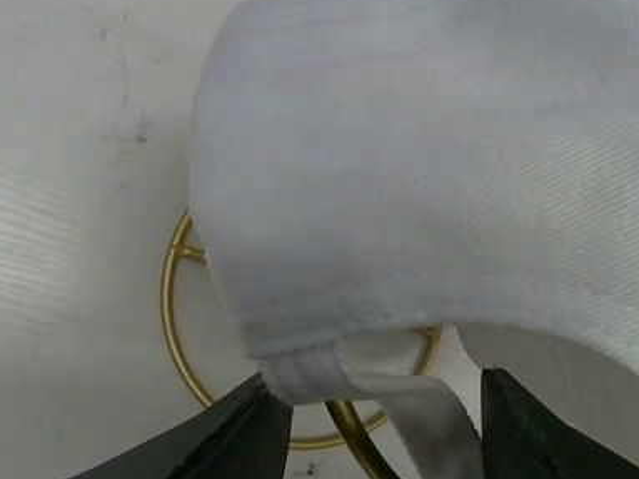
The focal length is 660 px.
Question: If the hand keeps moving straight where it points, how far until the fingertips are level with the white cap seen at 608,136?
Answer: 0.009 meters

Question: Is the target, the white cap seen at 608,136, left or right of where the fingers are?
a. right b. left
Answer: a

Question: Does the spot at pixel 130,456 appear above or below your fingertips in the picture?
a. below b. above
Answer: a

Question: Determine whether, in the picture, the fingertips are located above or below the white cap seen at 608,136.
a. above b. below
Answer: b

